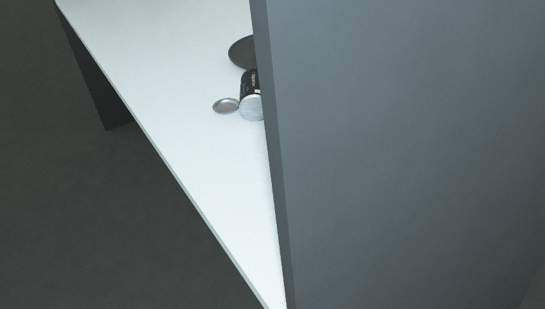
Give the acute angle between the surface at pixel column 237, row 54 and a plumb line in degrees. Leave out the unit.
66
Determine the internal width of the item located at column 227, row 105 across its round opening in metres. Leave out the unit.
0.056
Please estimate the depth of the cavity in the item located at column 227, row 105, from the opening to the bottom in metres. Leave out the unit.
0.007
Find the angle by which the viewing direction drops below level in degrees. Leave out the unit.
39
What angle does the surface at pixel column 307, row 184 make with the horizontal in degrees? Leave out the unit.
90
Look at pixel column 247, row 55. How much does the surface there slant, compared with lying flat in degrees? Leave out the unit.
0
